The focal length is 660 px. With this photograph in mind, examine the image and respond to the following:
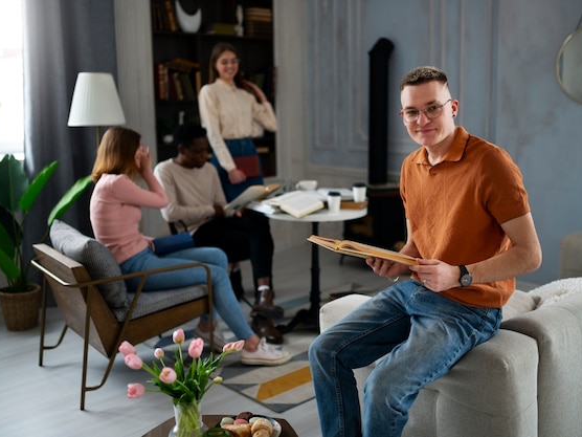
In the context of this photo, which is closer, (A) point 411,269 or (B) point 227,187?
(A) point 411,269

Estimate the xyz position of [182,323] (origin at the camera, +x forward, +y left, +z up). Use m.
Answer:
(3.20, 0.53, -0.51)

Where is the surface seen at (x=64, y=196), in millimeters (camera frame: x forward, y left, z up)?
(4017, 1380, 134)

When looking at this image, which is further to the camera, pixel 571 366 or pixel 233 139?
pixel 233 139

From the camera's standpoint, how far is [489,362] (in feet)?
5.96

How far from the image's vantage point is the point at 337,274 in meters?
5.09

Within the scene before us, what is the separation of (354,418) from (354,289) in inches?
104

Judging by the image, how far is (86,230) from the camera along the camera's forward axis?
4492 mm

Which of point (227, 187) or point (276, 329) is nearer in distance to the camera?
point (276, 329)

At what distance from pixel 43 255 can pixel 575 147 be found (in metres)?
3.33

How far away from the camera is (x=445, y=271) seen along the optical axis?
1840 mm

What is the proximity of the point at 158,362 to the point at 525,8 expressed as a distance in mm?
3278

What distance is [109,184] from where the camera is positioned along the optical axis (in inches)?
121

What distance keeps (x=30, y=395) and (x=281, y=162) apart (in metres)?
3.32

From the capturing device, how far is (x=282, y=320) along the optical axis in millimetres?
4021

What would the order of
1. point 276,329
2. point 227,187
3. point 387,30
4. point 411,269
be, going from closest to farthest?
1. point 411,269
2. point 276,329
3. point 227,187
4. point 387,30

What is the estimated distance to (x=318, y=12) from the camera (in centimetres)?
580

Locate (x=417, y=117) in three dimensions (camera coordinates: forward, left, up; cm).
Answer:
(199, -38, 31)

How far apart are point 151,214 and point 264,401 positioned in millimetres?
2455

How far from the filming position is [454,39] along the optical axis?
486cm

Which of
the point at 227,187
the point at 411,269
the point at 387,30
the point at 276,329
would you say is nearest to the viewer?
the point at 411,269

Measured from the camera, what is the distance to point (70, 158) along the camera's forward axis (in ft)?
14.4

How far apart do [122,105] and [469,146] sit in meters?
3.37
